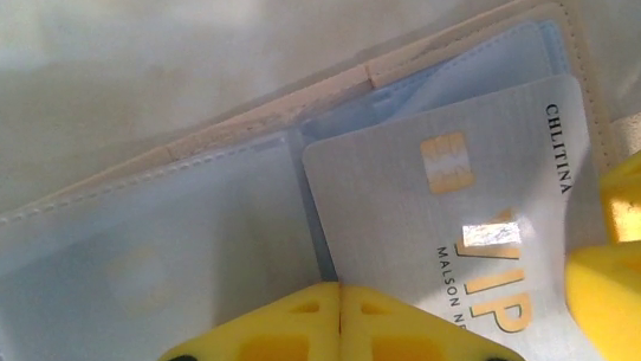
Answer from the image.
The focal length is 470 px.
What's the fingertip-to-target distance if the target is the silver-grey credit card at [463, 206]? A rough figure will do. The silver-grey credit card at [463, 206] is 3 cm away.
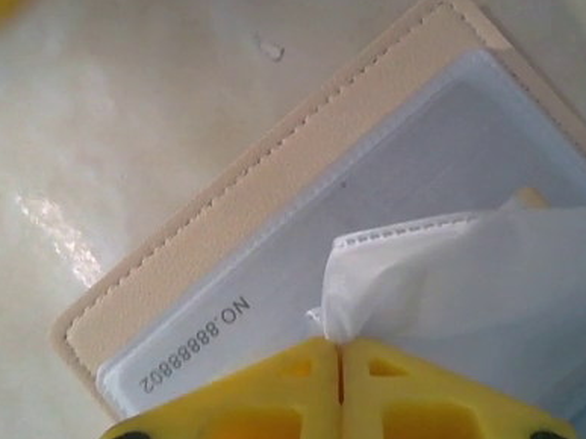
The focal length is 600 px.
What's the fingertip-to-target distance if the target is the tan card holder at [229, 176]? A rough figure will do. The tan card holder at [229, 176] is 5 cm away.
